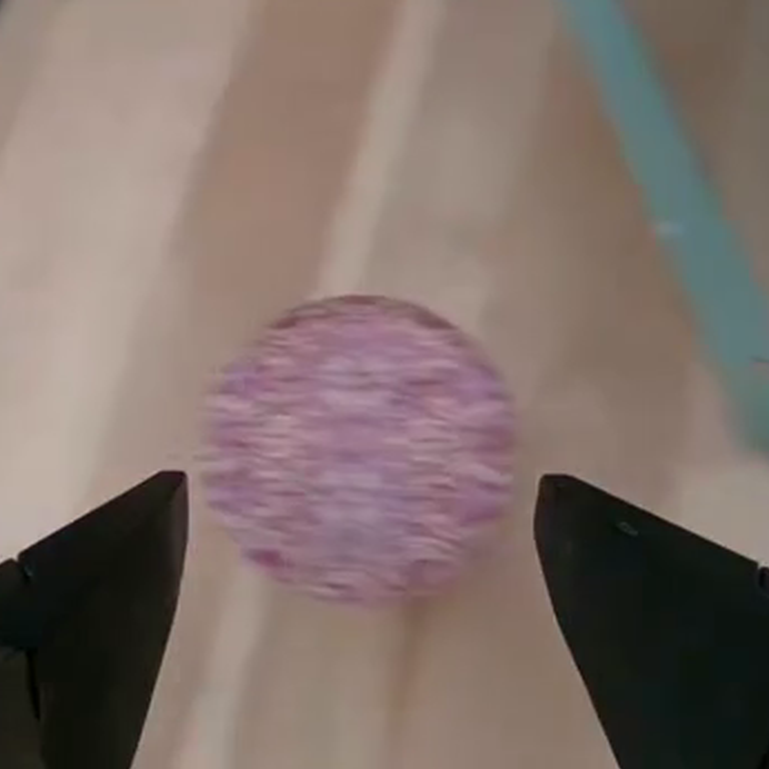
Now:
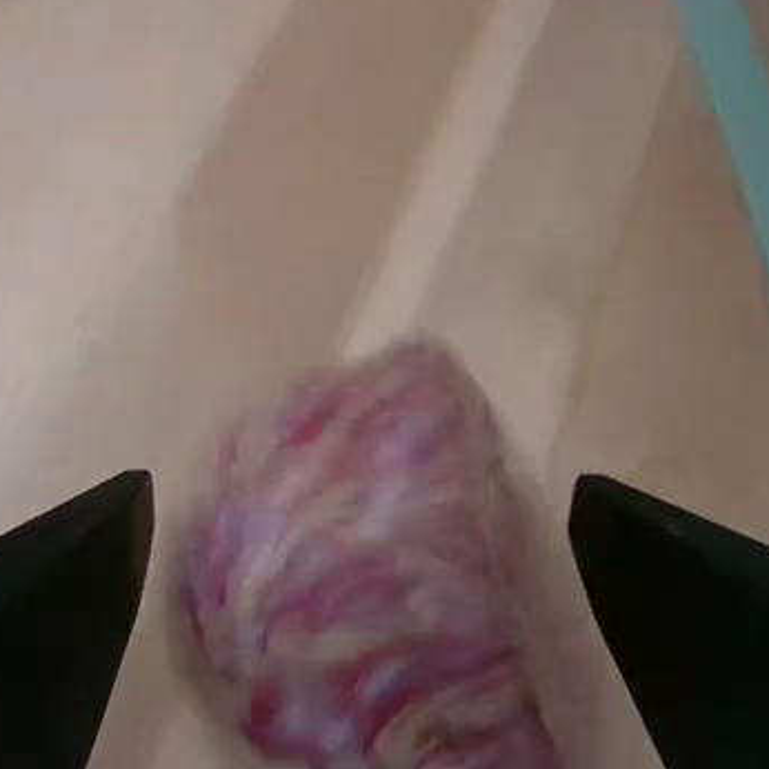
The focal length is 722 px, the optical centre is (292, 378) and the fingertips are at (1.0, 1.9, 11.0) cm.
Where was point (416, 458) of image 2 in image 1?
[373, 403]
